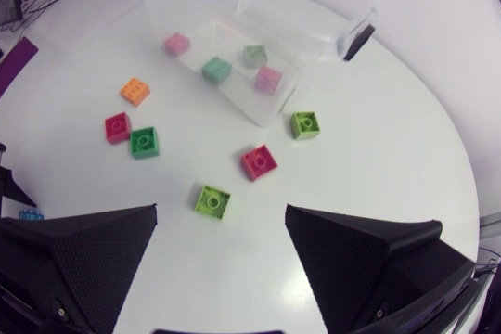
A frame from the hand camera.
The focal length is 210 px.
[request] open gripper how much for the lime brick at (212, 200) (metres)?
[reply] 0.032
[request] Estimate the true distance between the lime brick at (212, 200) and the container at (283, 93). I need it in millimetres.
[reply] 136
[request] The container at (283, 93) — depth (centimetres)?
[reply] 18.6
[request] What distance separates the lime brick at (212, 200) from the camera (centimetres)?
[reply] 23.2
